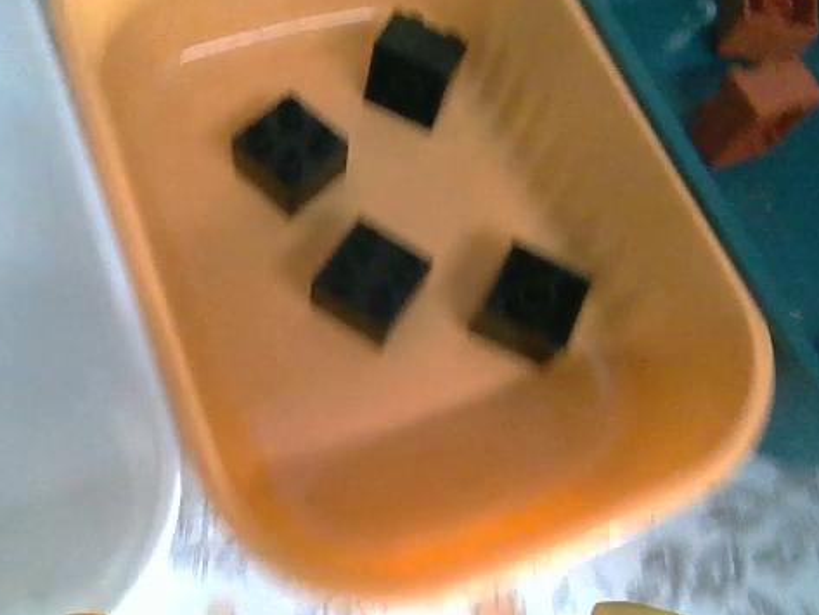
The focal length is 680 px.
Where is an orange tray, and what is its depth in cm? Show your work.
Position in the image: (679, 414)
Opposite edges: (149, 323), (668, 157)
Span in the image = sqrt((668 - 149)^2 + (323 - 157)^2) = 545 px
Actual span ≈ 15.9 cm
Distance from the camera = focal length * actual span / span in the image = 680 * 15.9 / 545 = 19.8 cm
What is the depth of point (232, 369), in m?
0.235
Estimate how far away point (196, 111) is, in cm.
26.8
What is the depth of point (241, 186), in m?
0.259
